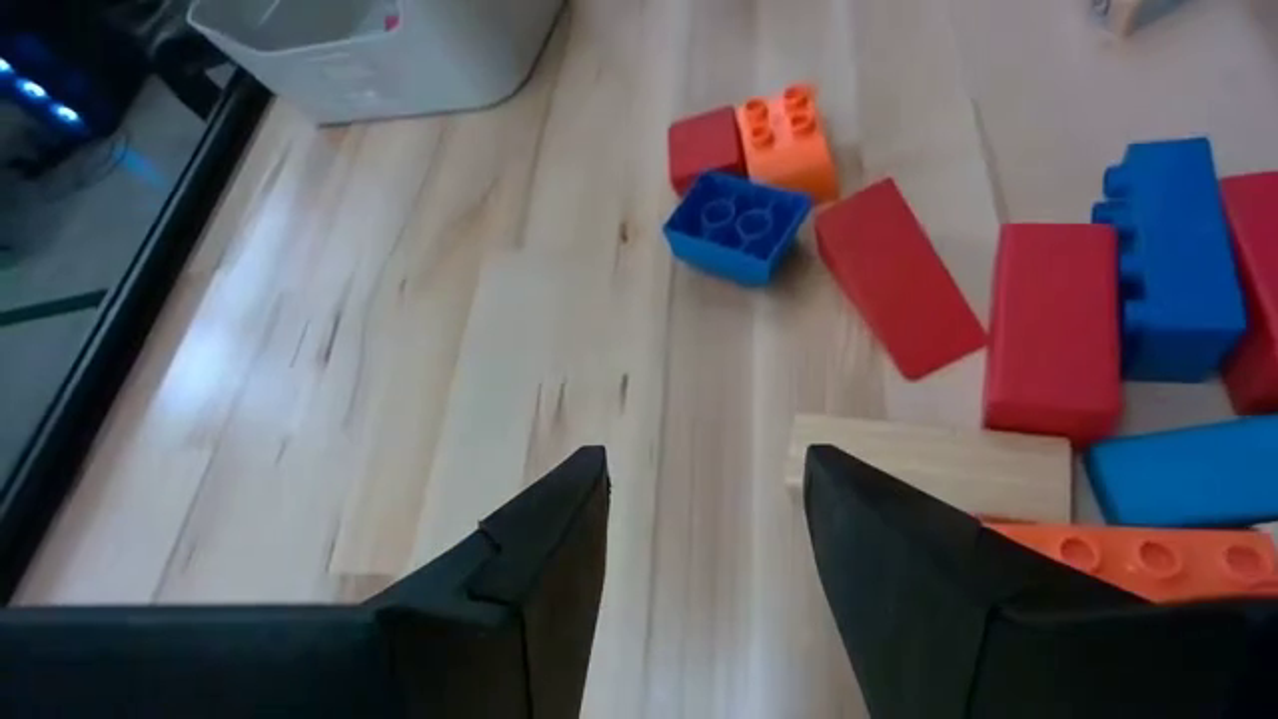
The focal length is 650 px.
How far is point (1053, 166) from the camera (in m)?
0.232
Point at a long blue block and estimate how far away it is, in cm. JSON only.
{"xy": [1165, 212], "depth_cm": 17.9}
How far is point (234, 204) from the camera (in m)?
0.415
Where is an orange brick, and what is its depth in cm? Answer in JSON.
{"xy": [779, 120], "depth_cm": 26.0}
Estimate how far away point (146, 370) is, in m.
0.362
